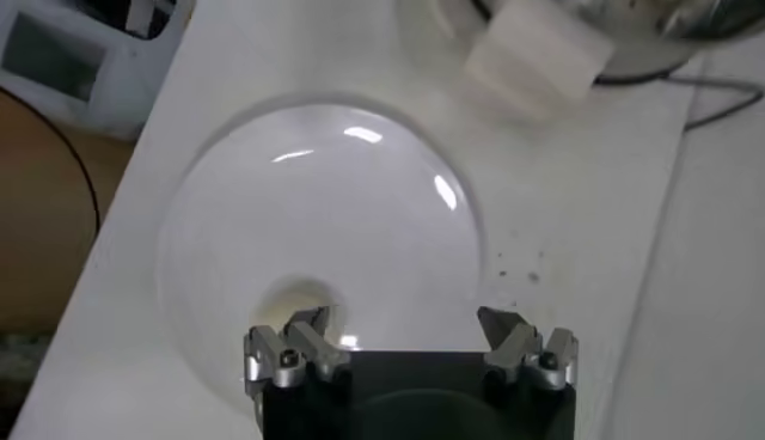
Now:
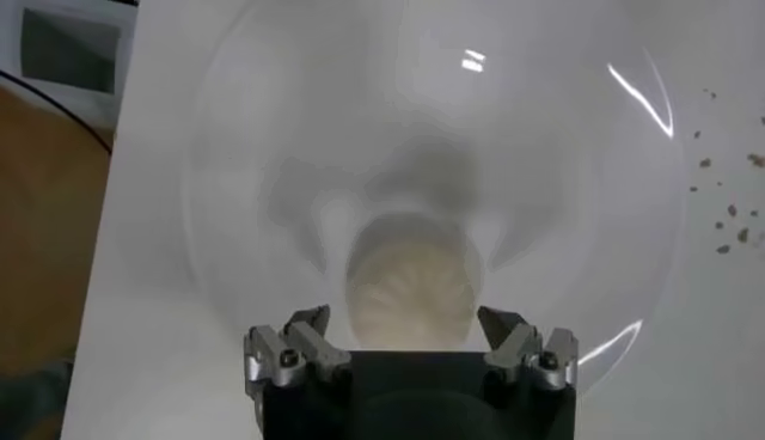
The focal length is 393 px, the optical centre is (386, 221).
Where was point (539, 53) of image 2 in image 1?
[407, 189]
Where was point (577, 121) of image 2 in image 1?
[424, 234]
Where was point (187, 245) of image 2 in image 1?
[152, 274]
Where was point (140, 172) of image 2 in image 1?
[129, 220]
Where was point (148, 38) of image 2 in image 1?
[153, 133]
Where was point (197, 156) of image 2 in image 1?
[173, 219]
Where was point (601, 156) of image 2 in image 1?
[436, 258]
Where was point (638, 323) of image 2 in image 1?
hidden
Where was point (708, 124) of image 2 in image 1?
[507, 248]
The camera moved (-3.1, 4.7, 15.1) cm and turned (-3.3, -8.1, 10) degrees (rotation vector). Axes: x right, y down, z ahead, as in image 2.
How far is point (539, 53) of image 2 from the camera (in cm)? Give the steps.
In image 1: (407, 189)
Lens distortion: small
With the camera's turn undone = (407, 189) rotated by (3.3, 8.1, -10) degrees = (456, 157)
Disparity in y = 157 - 53 = 104 px
Pixels from centre = 157 - 221 = -64 px
Depth = (focal length · move down - pixels from centre · move ahead) / disparity = (393 · 4.7 - (-64) · 15.1) / 104 = (1847.1 - (-966.4)) / 104 = 2813.5 / 104 = 27.1 cm
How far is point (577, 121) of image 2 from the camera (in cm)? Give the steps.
In image 1: (424, 234)
Lens distortion: small
With the camera's turn undone = (424, 234) rotated by (3.3, 8.1, -10) degrees = (481, 200)
Disparity in x = 481 - 577 = -96 px
Pixels from centre = 481 - 386 = 95 px
Depth = (focal length · move right - pixels from centre · move ahead) / disparity = (393 · (-3.1) - 95 · 15.1) / (-96) = (-1218.3 - 1434.5) / (-96) = -2652.8 / (-96) = 27.6 cm
